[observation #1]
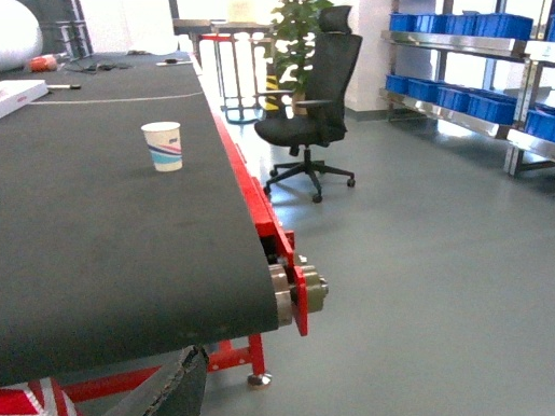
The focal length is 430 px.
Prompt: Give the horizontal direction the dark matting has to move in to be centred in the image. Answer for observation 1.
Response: right

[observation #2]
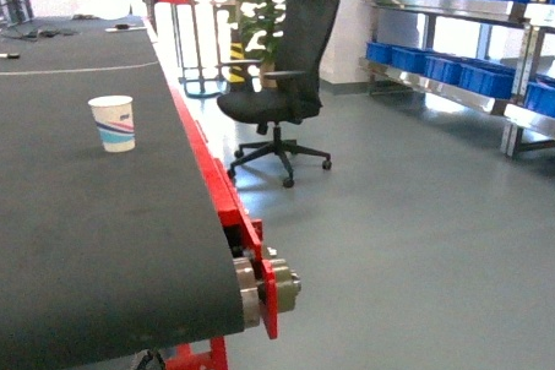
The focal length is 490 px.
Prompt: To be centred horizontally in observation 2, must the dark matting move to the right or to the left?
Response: right

